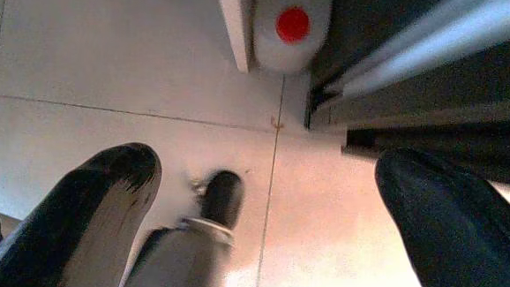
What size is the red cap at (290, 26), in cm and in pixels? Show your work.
Actual span ≈ 4.5 cm
Endpoints: (277, 33), (308, 17)
Apparent span = sqrt((308 - 277)^2 + (33 - 17)^2) = 35 px
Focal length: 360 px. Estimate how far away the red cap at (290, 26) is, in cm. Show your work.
Distance from the camera = focal length * actual span / apparent span = 360 * 4.5 / 35 = 46.3 cm
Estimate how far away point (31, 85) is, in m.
0.705
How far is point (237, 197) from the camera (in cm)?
63.2
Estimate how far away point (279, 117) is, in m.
0.657
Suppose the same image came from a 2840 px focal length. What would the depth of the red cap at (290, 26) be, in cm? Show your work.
Distance from the camera = focal length * actual span / apparent span = 2840 * 4.5 / 35 = 365.1 cm
